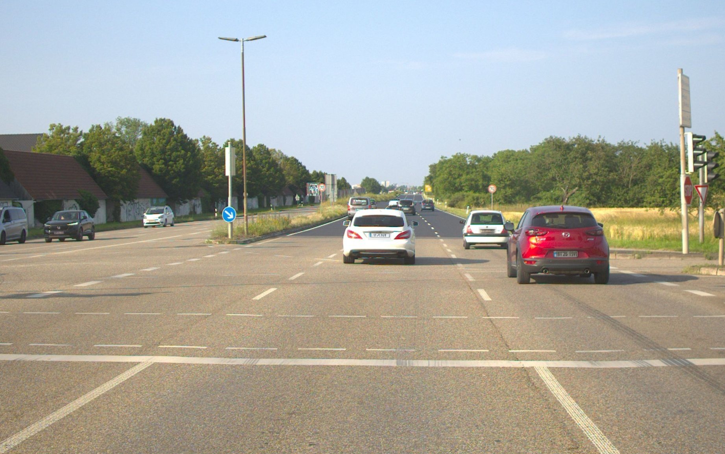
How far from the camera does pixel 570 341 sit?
52.9ft

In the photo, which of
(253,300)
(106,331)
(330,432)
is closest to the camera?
(330,432)

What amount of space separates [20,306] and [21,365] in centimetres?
779

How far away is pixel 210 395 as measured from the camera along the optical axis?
37.3 feet

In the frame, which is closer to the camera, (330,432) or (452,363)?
(330,432)

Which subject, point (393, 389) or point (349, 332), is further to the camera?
point (349, 332)

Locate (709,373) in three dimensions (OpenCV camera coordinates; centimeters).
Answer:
(331, 138, 1287)

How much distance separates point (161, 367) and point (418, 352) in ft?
10.0

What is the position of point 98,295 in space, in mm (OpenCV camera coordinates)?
(-4612, 1183, 23558)

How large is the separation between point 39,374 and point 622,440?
5760mm

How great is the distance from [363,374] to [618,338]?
15.6ft

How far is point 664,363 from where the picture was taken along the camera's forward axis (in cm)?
1379

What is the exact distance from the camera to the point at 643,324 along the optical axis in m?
18.2

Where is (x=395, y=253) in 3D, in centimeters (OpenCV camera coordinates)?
(82, 66, 3338)

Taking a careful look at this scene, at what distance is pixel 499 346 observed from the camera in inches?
614

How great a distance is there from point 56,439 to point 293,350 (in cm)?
610

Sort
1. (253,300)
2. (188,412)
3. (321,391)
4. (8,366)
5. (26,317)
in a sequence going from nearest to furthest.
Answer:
(188,412) < (321,391) < (8,366) < (26,317) < (253,300)

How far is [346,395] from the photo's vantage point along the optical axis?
37.5 feet

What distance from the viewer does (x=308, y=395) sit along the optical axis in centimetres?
1136

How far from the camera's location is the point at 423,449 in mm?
8900

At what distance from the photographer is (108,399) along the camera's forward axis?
10.9 metres

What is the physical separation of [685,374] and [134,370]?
523 cm

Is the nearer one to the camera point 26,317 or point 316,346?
point 316,346
